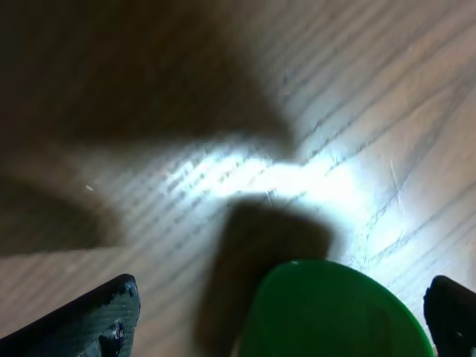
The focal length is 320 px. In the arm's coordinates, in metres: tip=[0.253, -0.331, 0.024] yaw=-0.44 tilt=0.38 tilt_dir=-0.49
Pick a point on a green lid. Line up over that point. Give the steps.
Green lid: pixel (334, 316)
Spot straight below the gripper: (246, 233)
Gap right in the picture ≈ 0.019 m
Gap up in the picture ≈ -0.014 m
Picture right, in the arm's axes = (cos(yaw), sin(yaw)) = (cos(-0.44), sin(-0.44)) = (0.905, -0.426)
Picture up, in the arm's axes = (-sin(yaw), cos(yaw)) = (0.426, 0.905)
Move = gap right * picture right + gap up * picture up = 0.019 * (0.905, -0.426) + (-0.014) * (0.426, 0.905) = (0.011, -0.021) m
Goal = tip + move = (0.253, -0.331) + (0.011, -0.021) = (0.264, -0.352) m
Length of the move = sqrt(0.011^2 + (-0.021)^2) = 0.024 m
Lined up already (within 0.02 m)? 0.024 >= 0.02, so no
